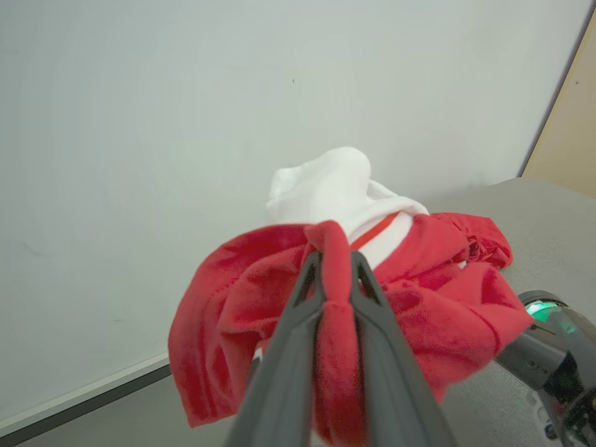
How far off is point 92,169 from whoever took this picture? Reply in plain English.
The depth of point 92,169 is 44.5 cm.
Which is at less depth: point 562,404 or point 487,15? Reply in plain English.
Of point 562,404 and point 487,15, nearest the camera position is point 562,404.
What's the distance between point 487,15 and point 92,169? Reply in plain English.
Point 487,15 and point 92,169 sit about 98.2 cm from each other.
